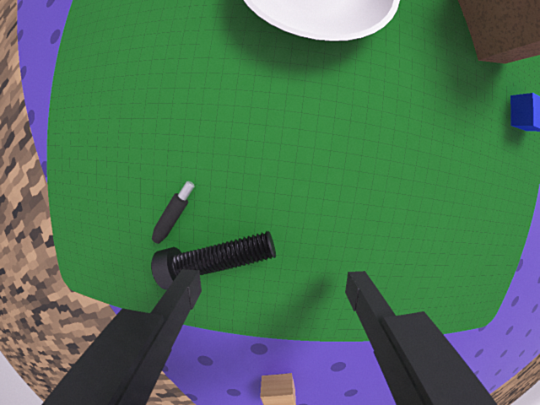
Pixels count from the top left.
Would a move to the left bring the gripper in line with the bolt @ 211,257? yes
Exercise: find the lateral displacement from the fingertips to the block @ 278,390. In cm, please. right by 0.4 cm
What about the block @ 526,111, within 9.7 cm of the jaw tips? no
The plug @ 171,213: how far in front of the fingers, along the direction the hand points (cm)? about 1.4 cm
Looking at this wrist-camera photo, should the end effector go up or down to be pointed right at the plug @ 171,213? up
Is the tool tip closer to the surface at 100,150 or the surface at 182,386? the surface at 100,150
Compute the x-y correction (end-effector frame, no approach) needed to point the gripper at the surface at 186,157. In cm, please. left by 5.1 cm, up by 6.6 cm
